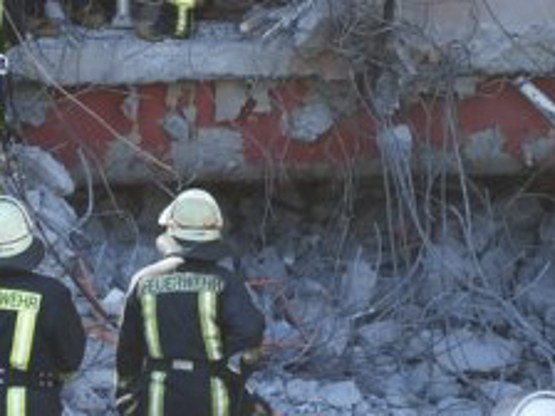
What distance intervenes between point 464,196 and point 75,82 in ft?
5.79

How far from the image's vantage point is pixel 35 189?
20758mm

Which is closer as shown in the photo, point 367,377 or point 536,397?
point 536,397

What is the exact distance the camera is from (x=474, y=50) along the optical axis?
19954mm

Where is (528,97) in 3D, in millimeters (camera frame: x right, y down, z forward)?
(1068, -469, 20266)

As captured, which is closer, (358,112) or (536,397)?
(536,397)

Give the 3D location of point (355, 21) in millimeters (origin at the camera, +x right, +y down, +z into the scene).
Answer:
(326, -780, 19850)

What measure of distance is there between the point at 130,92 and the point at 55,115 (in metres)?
0.35

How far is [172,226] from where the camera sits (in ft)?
50.1

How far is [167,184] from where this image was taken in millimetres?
21221

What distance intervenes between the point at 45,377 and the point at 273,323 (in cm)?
620

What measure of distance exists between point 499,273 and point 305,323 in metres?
1.12

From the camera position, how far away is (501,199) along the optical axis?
21.8m

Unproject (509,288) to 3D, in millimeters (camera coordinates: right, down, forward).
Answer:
(1037, 360, 21393)

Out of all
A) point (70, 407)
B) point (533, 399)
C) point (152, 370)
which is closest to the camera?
point (533, 399)

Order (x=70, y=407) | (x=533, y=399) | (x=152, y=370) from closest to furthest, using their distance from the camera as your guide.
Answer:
(x=533, y=399) < (x=152, y=370) < (x=70, y=407)

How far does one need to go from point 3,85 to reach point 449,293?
7.38 feet

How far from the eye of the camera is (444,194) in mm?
21089

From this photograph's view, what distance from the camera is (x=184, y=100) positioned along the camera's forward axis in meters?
20.9

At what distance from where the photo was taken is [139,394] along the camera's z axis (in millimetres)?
15301

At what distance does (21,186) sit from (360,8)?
1.77 m

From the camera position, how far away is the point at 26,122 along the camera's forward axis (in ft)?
68.8
